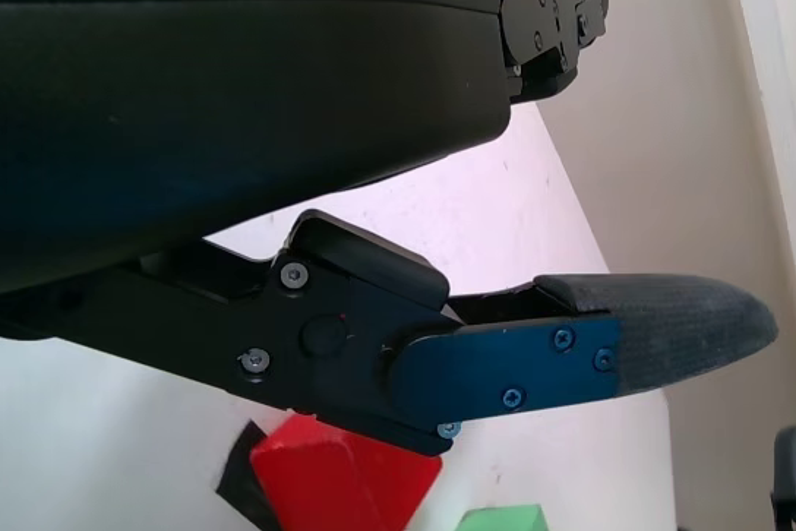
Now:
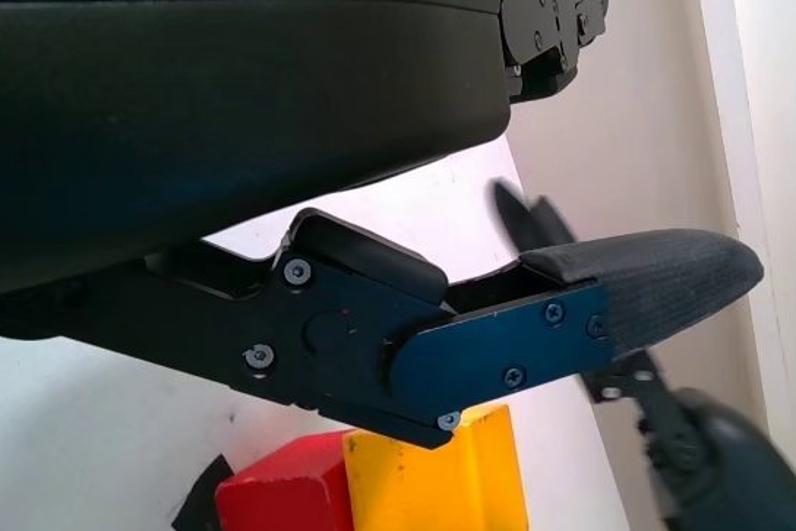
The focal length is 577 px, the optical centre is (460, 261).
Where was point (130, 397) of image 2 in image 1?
[154, 391]
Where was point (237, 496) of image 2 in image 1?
[270, 460]
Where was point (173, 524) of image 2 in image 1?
[217, 491]
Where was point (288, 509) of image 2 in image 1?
[318, 470]
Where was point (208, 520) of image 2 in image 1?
[249, 481]
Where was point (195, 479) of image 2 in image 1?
[230, 448]
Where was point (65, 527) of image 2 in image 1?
[121, 517]
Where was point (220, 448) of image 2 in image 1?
[248, 414]
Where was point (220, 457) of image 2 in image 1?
[250, 422]
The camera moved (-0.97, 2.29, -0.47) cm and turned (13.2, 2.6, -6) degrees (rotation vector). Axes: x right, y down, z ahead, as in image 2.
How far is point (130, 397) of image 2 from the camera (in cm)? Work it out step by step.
Match in image 1: (154, 391)
Lens distortion: small
Corrected for the turn = (154, 391) rotated by (-13.2, -2.6, 6) degrees = (73, 508)
Shift in y = 508 - 397 = 111 px
Pixels from centre = 508 - 261 = 247 px
Depth = (focal length * move down - pixels from centre * move ahead) / shift = (577 * 2.29 - 247 * (-0.47)) / 111 = (1321.33 - (-116.09)) / 111 = 1437.42 / 111 = 12.9 cm
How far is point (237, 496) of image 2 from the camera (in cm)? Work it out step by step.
Match in image 1: (270, 460)
Lens distortion: small
Corrected for the turn = (270, 460) rotated by (-13.2, -2.6, 6) degrees = (187, 603)
Shift in y = 603 - 496 = 107 px
Pixels from centre = 603 - 261 = 342 px
Depth = (focal length * move down - pixels from centre * move ahead) / shift = (577 * 2.29 - 342 * (-0.47)) / 107 = (1321.33 - (-160.74)) / 107 = 1482.07 / 107 = 13.9 cm
